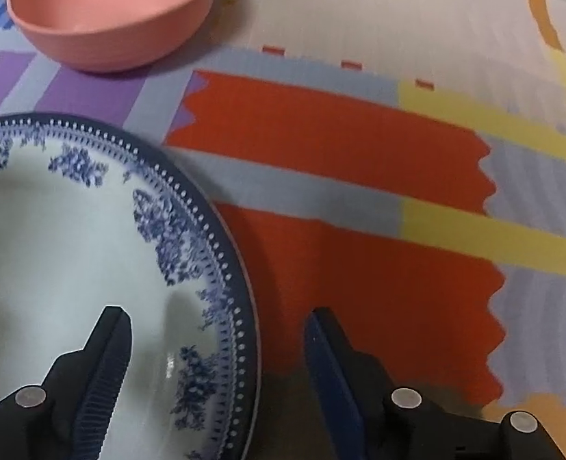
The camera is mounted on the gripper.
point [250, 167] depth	7.8 inches.
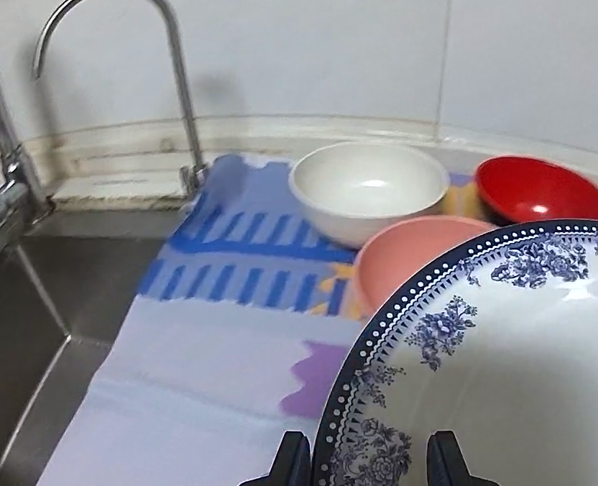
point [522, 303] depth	5.6 inches.
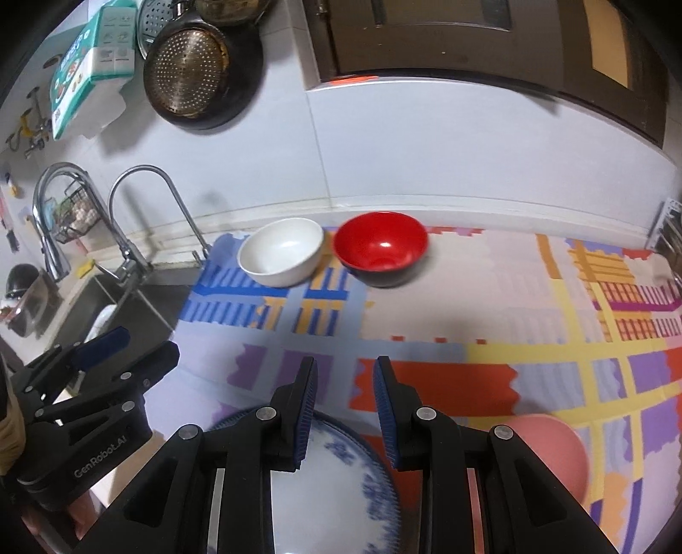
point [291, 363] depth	11.2 inches.
